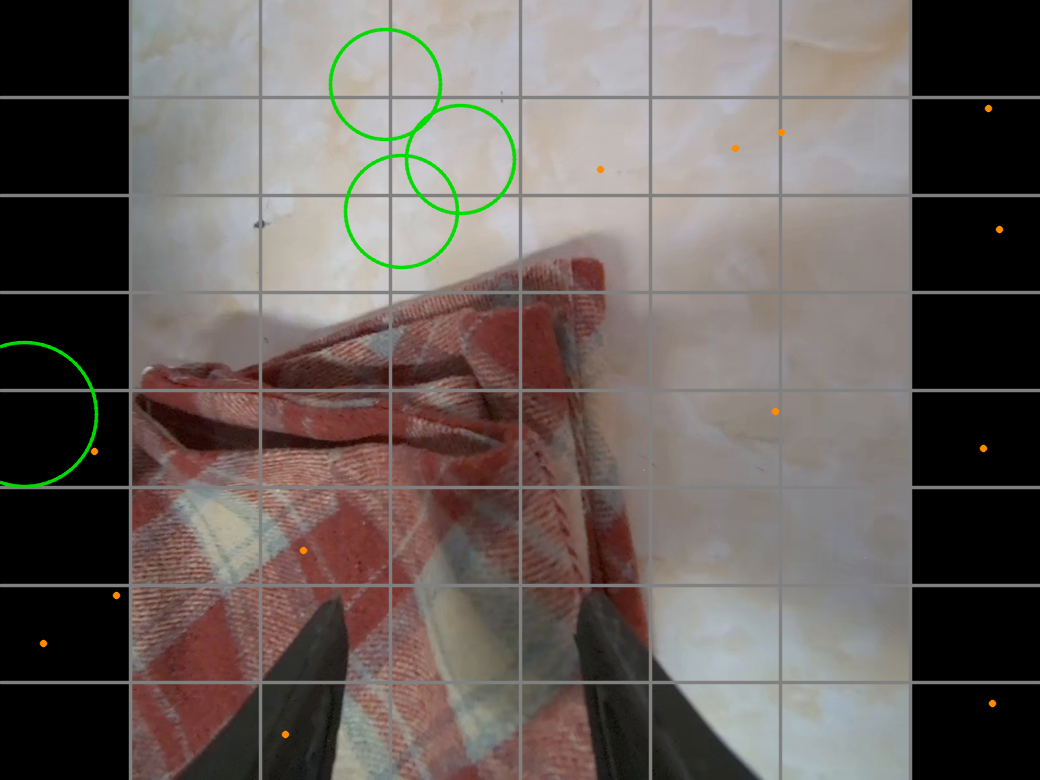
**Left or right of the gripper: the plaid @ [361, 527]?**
Left

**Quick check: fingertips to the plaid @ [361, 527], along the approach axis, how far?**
0.051 m

